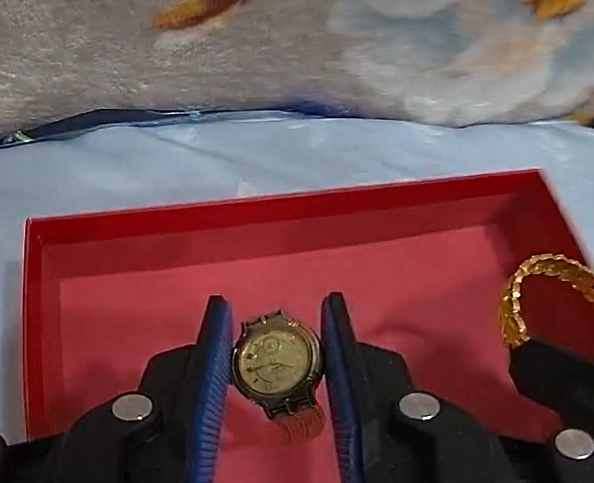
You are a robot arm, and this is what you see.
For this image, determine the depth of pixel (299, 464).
20.0cm
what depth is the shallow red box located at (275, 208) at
21.2cm
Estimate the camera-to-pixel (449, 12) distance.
25.4cm
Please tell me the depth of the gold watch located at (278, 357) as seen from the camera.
10.8cm
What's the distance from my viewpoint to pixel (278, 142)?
29.5cm
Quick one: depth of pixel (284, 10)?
24.2cm
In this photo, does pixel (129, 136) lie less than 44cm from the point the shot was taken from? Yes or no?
Yes
